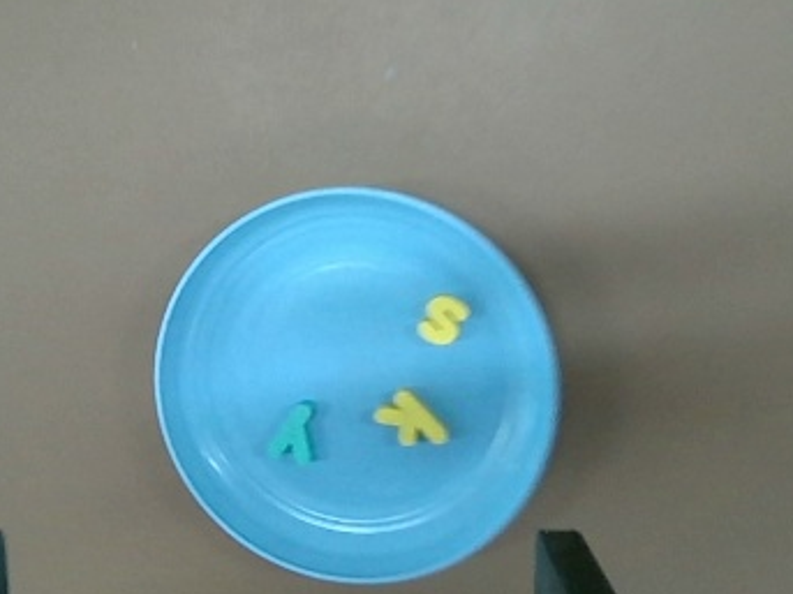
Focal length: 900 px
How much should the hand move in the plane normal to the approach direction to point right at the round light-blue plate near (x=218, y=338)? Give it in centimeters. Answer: 4.7 left; 2.8 down
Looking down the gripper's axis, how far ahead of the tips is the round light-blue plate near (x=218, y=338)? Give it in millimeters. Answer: 290
